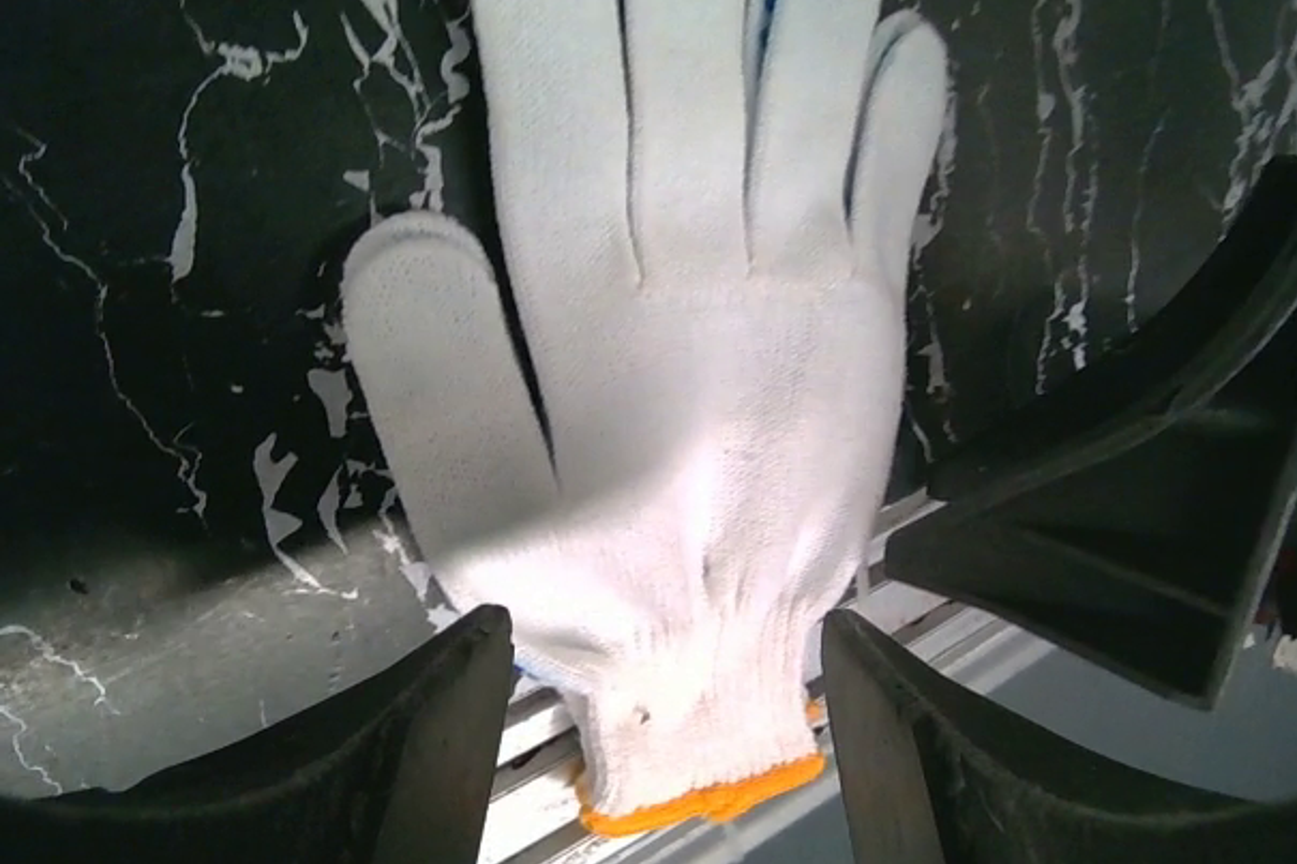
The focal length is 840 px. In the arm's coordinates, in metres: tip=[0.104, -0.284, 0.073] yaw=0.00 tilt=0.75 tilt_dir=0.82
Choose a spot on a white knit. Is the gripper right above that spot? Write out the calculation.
White knit: pixel (708, 217)
Going straight down, the gripper lands at: (564, 551)
Offset right in the image ~ 0.040 m
Offset up in the image ~ 0.068 m
Image right, in the arm's axes = (cos(yaw), sin(yaw)) = (cos(0.00), sin(0.00)) = (1.000, 0.000)
Image up, in the arm's axes = (-sin(yaw), cos(yaw)) = (0.000, 1.000)
Move = offset right * image right + offset up * image up = 0.040 * (1.000, 0.000) + 0.068 * (0.000, 1.000) = (0.040, 0.068) m
New position = tip + move = (0.104, -0.284) + (0.040, 0.068) = (0.144, -0.216) m
Length of the move = sqrt(0.040**2 + 0.068**2) = 0.079 m
Lined up (within 0.02 m)? 0.079 >= 0.02, so no
